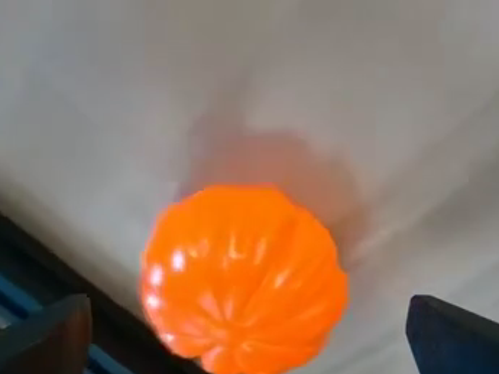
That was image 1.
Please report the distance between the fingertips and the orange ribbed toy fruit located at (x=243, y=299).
About 1.2 centimeters
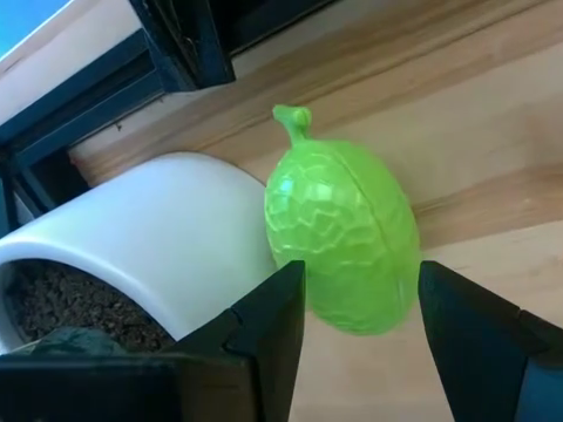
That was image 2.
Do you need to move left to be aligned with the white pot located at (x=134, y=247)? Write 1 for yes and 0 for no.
1
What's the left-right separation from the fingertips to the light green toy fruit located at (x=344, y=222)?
Left by 0.7 centimeters
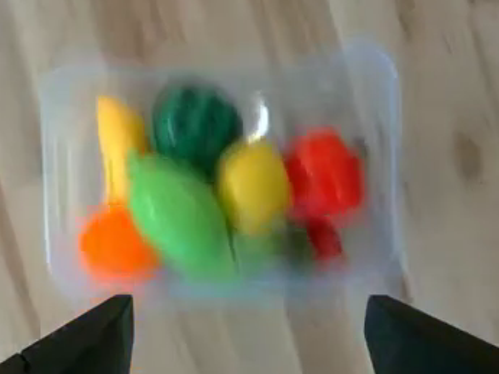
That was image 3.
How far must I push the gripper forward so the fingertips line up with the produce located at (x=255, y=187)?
About 16.6 centimeters
